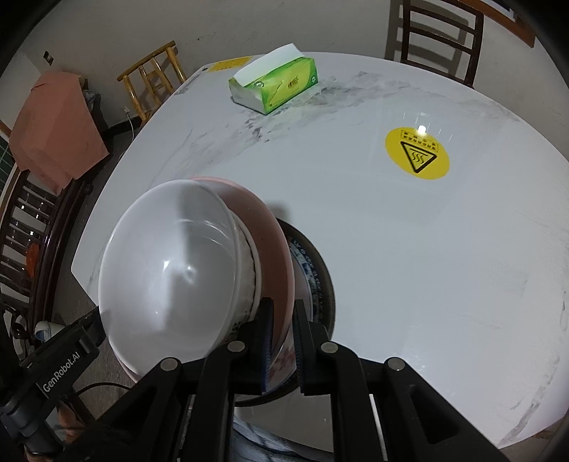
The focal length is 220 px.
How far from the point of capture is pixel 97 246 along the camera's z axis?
0.317 meters

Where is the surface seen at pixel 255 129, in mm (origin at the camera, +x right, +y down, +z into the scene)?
(-39, -180, 305)

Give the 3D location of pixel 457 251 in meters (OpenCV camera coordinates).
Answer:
(0.197, 0.007, 0.184)

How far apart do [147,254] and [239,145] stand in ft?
0.741

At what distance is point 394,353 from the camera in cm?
17.1

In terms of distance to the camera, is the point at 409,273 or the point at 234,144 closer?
the point at 409,273

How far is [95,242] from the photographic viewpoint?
1.060 feet

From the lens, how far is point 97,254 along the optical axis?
0.309 m

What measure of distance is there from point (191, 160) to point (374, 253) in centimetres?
30.0

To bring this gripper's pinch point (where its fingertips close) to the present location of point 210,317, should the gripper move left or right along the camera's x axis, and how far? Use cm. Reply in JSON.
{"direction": "left", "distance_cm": 4.9}

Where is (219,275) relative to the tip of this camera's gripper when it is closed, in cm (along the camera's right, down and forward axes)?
(-4.3, -1.6, 1.5)

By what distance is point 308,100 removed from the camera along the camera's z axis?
1.011 ft

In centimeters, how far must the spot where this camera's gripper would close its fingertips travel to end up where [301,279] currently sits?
5.4

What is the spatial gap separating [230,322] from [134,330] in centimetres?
8.9

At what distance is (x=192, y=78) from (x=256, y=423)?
30.59 inches

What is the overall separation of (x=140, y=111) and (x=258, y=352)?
4.771 ft

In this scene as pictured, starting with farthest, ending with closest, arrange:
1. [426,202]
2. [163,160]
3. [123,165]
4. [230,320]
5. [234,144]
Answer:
[123,165] > [163,160] > [234,144] > [426,202] > [230,320]

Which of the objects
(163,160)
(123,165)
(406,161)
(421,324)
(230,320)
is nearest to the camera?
(230,320)

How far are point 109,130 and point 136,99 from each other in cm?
141.2

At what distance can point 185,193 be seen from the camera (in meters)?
0.126

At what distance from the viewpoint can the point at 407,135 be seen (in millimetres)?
245

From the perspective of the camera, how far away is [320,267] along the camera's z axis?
7.50 inches

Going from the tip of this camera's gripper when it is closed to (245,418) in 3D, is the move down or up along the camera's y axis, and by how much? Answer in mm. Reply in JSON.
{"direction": "down", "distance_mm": 148}

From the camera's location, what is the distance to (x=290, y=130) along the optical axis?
288 millimetres

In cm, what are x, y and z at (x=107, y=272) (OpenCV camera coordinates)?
(-12.4, 1.9, 11.9)

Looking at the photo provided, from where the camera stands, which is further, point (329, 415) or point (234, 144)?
point (234, 144)

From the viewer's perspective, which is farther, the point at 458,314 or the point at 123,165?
the point at 123,165
